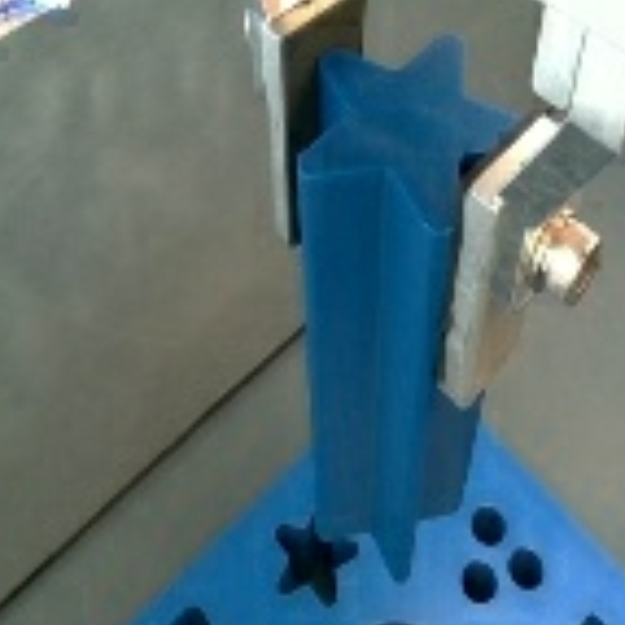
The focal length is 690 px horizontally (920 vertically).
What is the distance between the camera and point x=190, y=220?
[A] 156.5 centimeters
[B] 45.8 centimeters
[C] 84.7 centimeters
B
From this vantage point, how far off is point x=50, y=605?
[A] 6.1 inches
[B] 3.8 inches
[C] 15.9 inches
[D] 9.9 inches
C
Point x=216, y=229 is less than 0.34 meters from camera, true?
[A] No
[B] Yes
A
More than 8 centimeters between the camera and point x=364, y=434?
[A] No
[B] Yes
B
